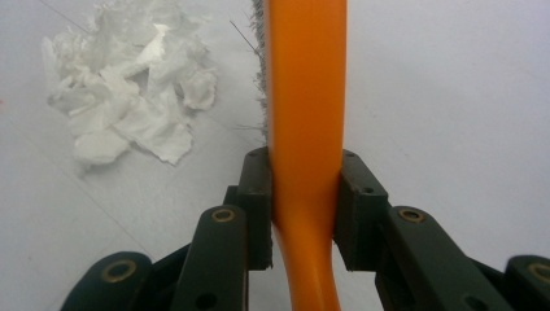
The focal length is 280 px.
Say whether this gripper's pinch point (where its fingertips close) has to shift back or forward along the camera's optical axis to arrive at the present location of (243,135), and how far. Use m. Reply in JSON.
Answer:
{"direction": "forward", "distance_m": 0.082}

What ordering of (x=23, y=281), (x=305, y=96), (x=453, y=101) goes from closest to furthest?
(x=305, y=96), (x=23, y=281), (x=453, y=101)

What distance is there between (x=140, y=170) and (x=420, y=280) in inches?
6.85

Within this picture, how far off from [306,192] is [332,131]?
21 mm

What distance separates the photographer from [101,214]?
6.77 inches

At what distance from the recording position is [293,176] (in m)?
0.088

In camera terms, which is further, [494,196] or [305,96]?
[494,196]

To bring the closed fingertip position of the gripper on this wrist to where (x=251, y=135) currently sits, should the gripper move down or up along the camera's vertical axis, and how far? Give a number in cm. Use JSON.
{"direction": "up", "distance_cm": 2.3}

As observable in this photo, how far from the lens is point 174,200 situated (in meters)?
0.175

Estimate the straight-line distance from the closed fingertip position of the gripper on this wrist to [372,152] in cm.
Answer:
9.4

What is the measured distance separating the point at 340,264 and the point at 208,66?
0.560 ft

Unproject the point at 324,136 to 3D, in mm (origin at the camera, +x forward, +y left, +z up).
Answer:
(85, -15, 6)

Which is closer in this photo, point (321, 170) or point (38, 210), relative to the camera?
point (321, 170)

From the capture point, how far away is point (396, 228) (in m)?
0.067

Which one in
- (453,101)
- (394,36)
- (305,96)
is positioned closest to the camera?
(305,96)

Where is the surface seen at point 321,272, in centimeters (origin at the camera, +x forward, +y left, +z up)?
(9.3, -1.6, -3.9)

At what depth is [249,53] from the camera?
0.225 meters

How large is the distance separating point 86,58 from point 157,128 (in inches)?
4.02

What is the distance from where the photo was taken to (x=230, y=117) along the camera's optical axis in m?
0.200

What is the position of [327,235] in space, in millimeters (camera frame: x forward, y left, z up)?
(92, -18, -26)

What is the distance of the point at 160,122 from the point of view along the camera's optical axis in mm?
195

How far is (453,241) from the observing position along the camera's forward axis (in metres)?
0.062

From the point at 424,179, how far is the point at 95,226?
0.206 metres

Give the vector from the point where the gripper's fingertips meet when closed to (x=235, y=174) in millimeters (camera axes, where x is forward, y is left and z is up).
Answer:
(70, 34, -3)

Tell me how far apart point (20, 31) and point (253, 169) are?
0.290 meters

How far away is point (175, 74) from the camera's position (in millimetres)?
215

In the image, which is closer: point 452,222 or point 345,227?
point 345,227
